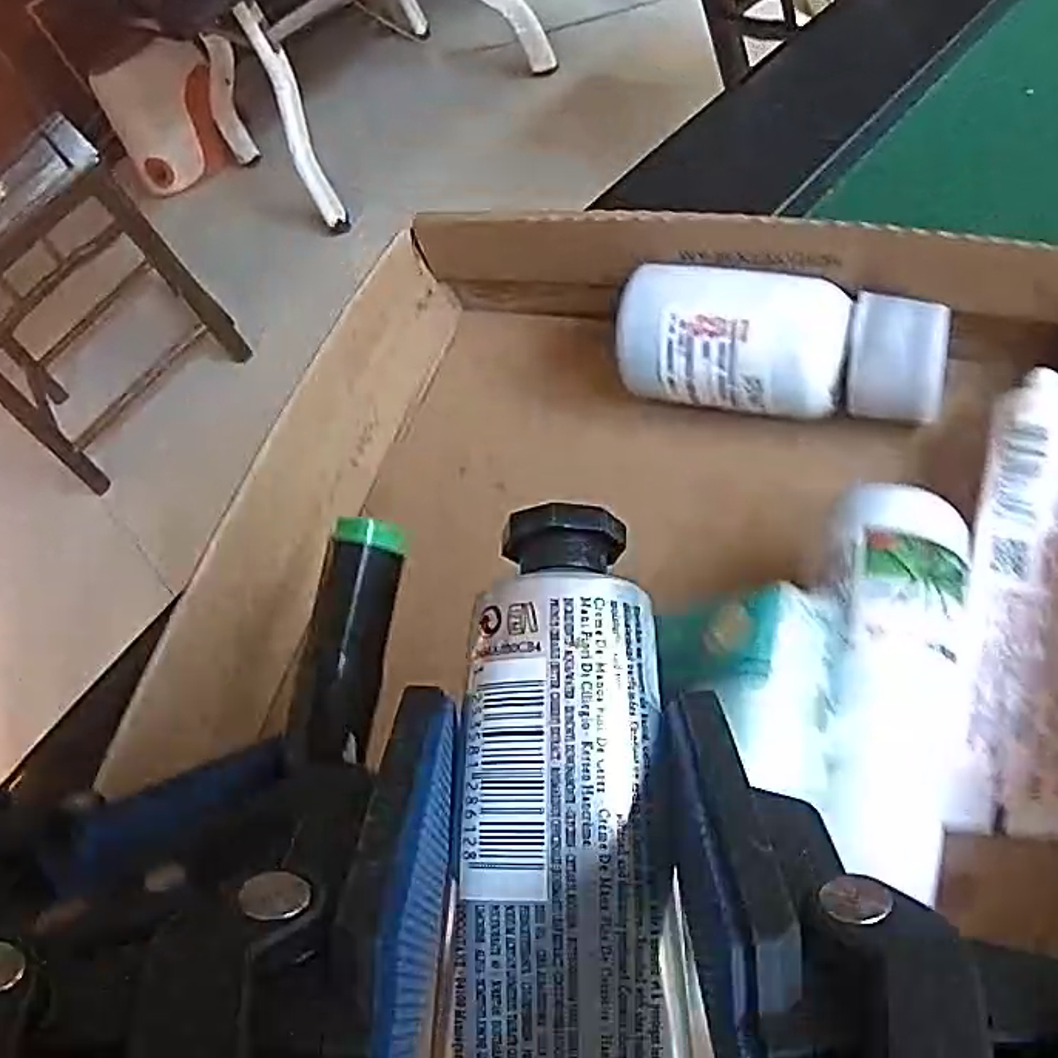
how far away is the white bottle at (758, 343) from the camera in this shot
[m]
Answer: 0.208m or so.
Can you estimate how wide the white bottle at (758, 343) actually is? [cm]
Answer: Probably around 3.3cm.
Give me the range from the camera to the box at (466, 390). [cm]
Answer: That's 26.3cm.
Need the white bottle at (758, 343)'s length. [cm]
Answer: close to 7.7cm
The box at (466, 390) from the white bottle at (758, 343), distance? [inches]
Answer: ~3.5in
